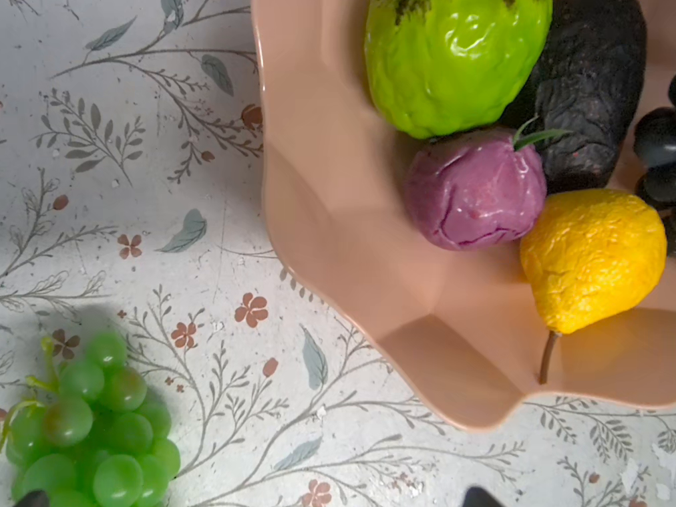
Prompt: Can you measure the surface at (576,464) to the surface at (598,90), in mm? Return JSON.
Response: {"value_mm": 189}

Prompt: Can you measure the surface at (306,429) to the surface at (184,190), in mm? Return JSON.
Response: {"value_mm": 131}

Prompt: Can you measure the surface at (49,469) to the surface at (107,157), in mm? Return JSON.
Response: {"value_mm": 133}

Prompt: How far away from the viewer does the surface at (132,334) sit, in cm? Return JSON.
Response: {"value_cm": 20.7}

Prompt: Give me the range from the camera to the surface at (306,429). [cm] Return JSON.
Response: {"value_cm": 23.4}

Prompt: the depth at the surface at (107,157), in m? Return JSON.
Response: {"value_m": 0.205}

